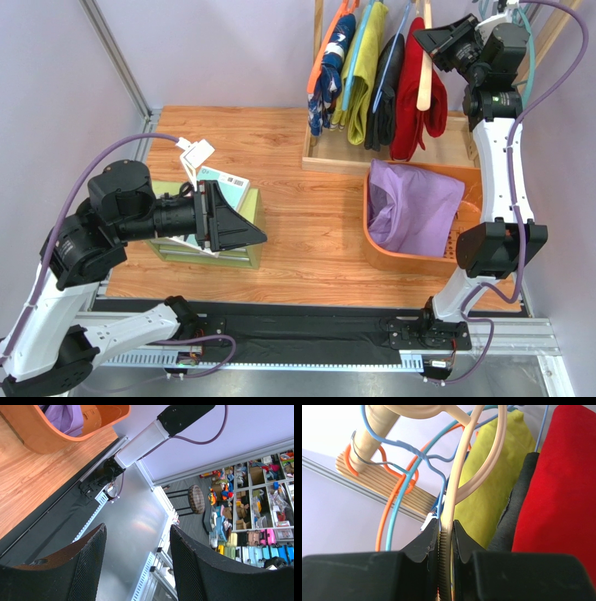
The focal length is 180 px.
I need to line up with the orange basket seen at (42,439). How far sideways? Round it. 24cm left.
Camera-to-orange basket seen at (42,439) range? Round it. Approx. 44cm.
